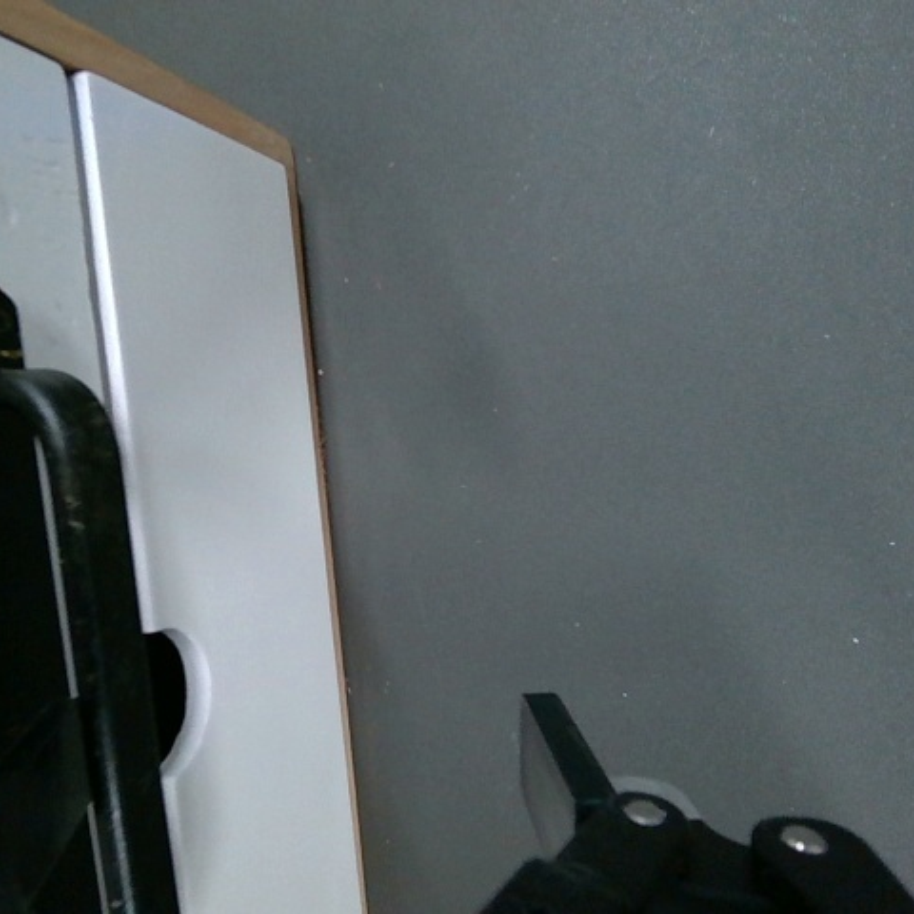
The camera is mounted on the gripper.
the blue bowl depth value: no blue bowl in this image
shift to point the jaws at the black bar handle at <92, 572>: left 37 mm, then up 45 mm
